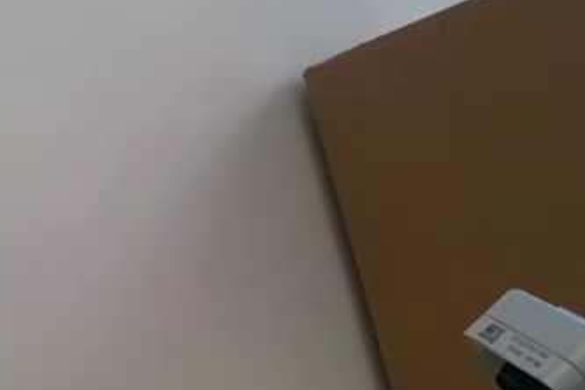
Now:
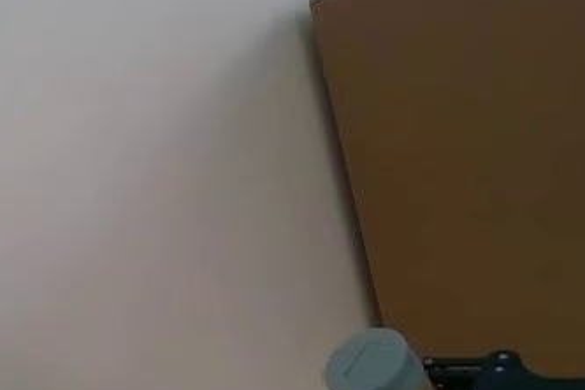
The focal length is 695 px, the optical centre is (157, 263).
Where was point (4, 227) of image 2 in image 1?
[18, 299]
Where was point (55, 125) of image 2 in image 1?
[65, 200]
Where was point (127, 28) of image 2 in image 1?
[131, 106]
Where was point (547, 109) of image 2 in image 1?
[534, 171]
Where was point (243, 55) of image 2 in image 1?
[242, 125]
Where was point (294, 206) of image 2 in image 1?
[295, 267]
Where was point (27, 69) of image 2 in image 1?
[38, 149]
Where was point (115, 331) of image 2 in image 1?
out of view
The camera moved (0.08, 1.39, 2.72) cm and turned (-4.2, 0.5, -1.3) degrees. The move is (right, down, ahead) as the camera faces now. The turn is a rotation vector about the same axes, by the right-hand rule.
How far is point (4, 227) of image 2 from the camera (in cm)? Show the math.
In image 1: (18, 299)
Lens distortion: small
Without the rotation = (18, 299) rotated by (4.2, -0.5, 1.3) degrees = (12, 245)
Disparity in y = 245 − 227 = 18 px
Pixels from centre = 245 − 263 = -18 px
Depth = (focal length × move down − pixels from centre × move ahead) ÷ disparity = (695 × 1.39 − (-18) × 2.72) ÷ 18 = (966.05 − (-48.96)) ÷ 18 = 1015.01 ÷ 18 = 56.4 cm
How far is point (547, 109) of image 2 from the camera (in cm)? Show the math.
In image 1: (534, 171)
Lens distortion: small
Without the rotation = (534, 171) rotated by (4.2, -0.5, 1.3) degrees = (533, 128)
Disparity in y = 128 − 109 = 19 px
Pixels from centre = 128 − 263 = -135 px
Depth = (focal length × move down − pixels from centre × move ahead) ÷ disparity = (695 × 1.39 − (-135) × 2.72) ÷ 19 = (966.05 − (-367.2)) ÷ 19 = 1333.25 ÷ 19 = 70.2 cm
